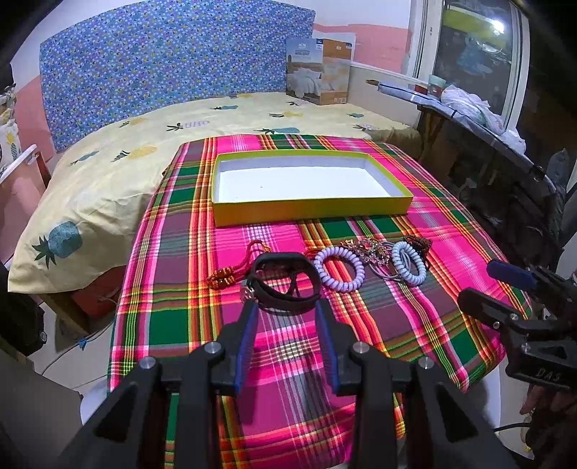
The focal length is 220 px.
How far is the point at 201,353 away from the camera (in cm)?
7.3

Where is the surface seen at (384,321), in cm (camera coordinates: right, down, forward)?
(9.1, 6.7, 18.1)

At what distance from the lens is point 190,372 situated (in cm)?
6.2

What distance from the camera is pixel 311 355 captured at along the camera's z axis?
15.8 centimetres

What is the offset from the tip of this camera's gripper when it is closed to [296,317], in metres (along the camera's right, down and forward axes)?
(0.010, 0.024, 0.051)

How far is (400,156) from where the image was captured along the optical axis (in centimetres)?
49.0

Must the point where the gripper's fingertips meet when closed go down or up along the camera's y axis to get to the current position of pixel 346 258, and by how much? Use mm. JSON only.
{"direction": "up", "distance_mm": 23}

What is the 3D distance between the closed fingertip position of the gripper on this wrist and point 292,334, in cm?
5.4

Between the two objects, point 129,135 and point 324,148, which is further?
point 129,135

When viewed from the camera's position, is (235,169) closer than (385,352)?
No

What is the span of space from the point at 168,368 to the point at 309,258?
0.589 ft

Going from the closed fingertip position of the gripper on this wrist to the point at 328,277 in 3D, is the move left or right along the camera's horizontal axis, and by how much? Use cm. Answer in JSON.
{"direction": "right", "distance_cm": 4.0}

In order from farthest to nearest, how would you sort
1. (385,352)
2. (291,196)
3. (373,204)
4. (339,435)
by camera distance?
1. (291,196)
2. (373,204)
3. (385,352)
4. (339,435)

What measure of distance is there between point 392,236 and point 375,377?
0.242m

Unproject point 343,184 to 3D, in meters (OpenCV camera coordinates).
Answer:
(0.095, -0.103, 0.344)

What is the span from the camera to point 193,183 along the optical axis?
31.6cm

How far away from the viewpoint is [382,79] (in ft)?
3.533

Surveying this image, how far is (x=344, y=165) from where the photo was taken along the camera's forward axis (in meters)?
0.388

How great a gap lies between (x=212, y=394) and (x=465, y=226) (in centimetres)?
44.9

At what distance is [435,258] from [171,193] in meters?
0.386

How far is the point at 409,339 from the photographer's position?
168mm

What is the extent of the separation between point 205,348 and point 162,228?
21.5cm

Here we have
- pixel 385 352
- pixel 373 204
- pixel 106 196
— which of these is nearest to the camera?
pixel 385 352

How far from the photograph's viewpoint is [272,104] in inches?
45.94

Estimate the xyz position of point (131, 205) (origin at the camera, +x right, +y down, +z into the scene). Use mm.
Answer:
(-371, -103, 433)

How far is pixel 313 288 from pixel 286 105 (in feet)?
4.406
